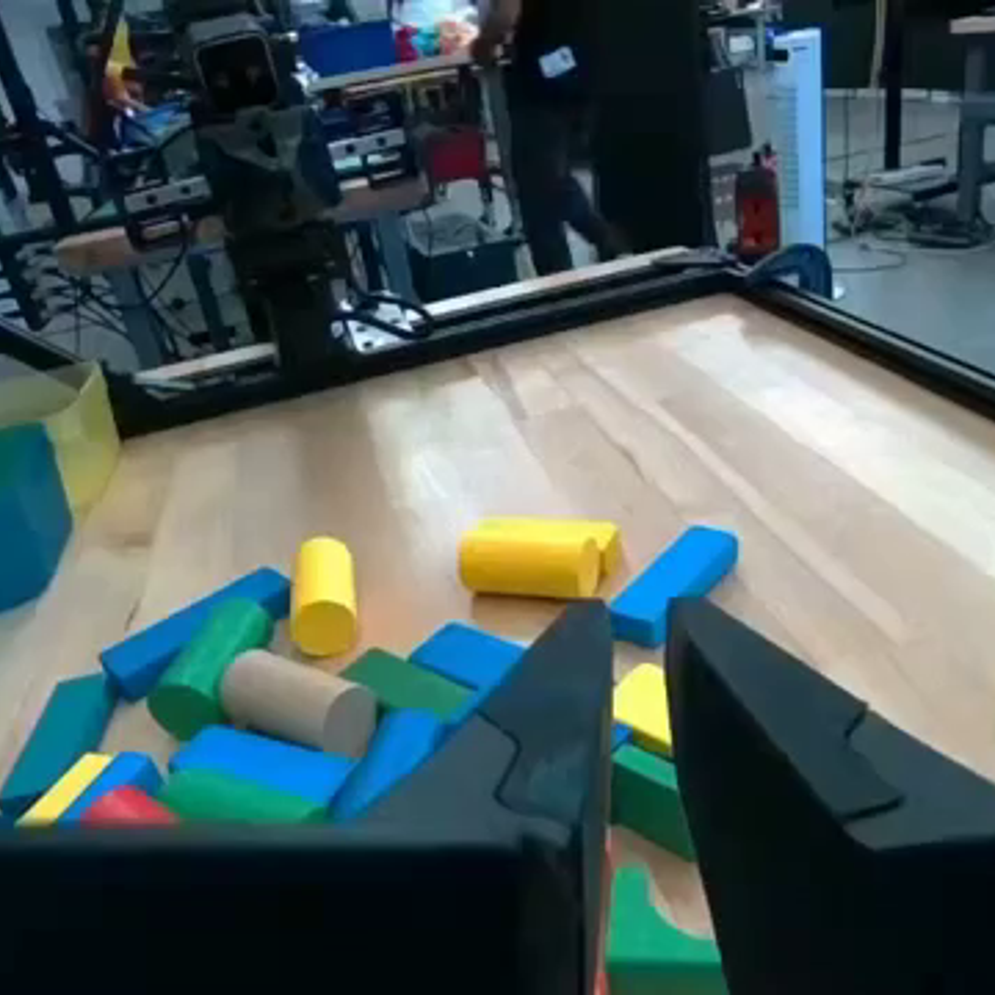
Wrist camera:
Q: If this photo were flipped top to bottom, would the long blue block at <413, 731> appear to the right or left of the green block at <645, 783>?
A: left
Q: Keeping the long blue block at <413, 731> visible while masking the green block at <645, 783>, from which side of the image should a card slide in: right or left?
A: right
